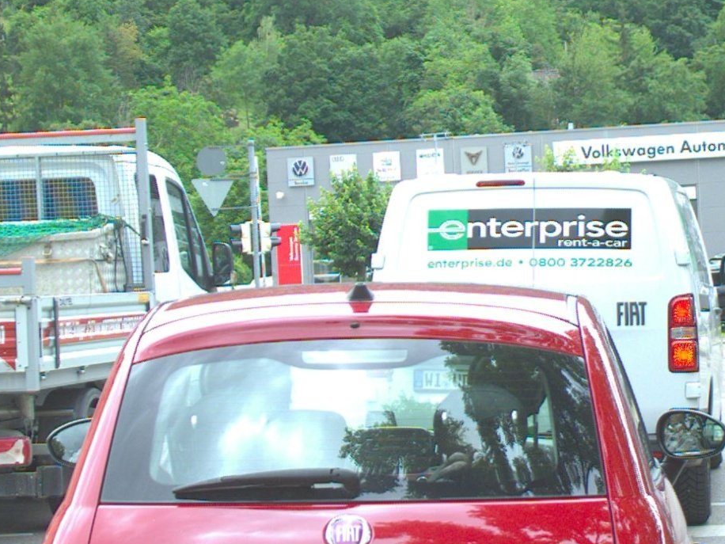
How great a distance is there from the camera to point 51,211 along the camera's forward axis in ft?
55.2

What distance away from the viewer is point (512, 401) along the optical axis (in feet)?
20.3

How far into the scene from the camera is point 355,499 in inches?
237

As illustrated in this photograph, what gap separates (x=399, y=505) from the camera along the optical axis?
728cm

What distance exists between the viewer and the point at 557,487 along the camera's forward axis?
5.91 metres

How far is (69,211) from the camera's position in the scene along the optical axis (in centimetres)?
1693

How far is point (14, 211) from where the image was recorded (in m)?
17.0

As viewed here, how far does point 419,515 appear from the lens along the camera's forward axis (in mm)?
7227

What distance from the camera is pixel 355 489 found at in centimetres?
617

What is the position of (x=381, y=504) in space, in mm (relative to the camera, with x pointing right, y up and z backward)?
(51, -607, -7101)
